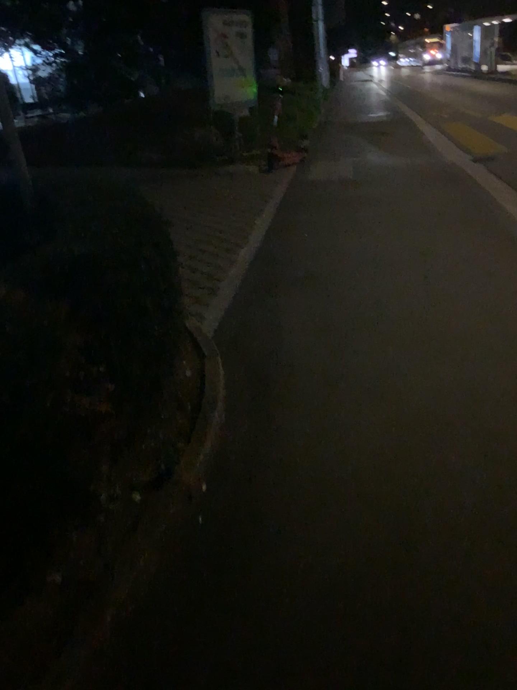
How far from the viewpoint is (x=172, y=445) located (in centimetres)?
236

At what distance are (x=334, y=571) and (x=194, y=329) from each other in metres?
2.02

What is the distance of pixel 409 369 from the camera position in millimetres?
2967

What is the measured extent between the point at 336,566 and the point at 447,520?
0.43 meters

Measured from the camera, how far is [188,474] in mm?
2150

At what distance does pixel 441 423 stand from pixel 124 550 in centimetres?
143

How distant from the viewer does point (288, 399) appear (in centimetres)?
277

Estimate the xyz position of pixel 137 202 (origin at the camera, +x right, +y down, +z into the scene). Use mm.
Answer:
(-566, -638, 2709)

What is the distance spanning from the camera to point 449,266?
4.35 metres

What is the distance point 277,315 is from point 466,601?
7.53 ft

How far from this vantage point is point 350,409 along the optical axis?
265 centimetres

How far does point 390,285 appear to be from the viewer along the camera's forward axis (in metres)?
4.08

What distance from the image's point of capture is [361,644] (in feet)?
5.13

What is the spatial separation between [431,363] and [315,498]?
122cm

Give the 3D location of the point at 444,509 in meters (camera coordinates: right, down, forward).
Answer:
(0.66, 0.60, 2.01)

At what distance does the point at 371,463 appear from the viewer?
89.5 inches

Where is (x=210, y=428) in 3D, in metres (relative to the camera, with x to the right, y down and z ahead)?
(-0.21, 0.40, 2.51)
